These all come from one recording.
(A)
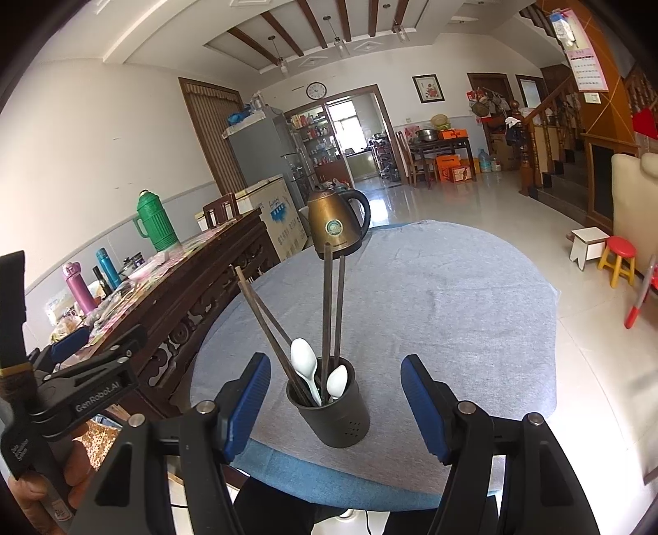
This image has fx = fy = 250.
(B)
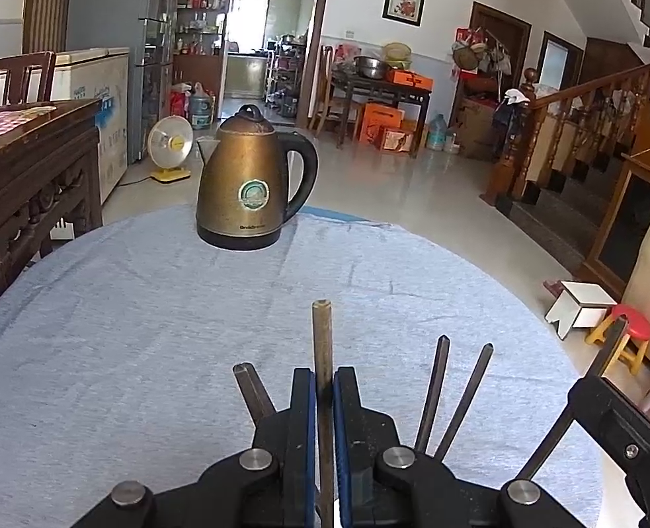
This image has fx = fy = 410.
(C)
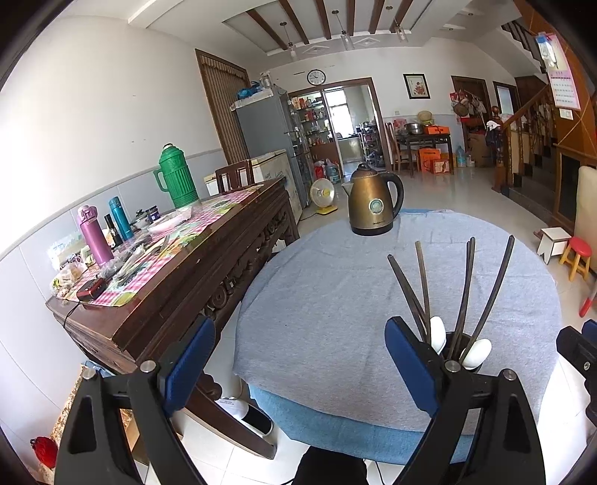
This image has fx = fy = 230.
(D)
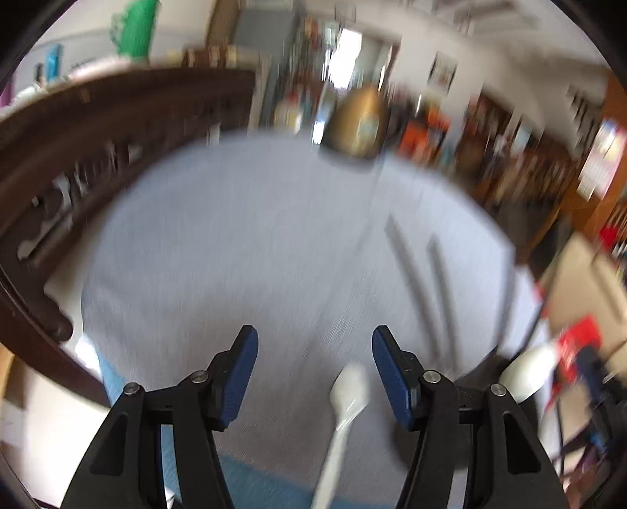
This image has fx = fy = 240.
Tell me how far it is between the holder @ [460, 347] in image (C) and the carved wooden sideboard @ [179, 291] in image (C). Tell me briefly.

Close to 0.48 meters.

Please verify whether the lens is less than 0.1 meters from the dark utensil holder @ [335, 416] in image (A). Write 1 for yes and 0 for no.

0

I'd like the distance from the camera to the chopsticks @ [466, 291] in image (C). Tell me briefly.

Somewhere near 0.23 meters.

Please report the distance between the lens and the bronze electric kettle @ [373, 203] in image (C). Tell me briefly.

Close to 0.69 meters.

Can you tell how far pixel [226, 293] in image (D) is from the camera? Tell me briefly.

About 0.22 meters from the camera.

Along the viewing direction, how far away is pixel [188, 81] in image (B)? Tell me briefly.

Around 3.92 meters.

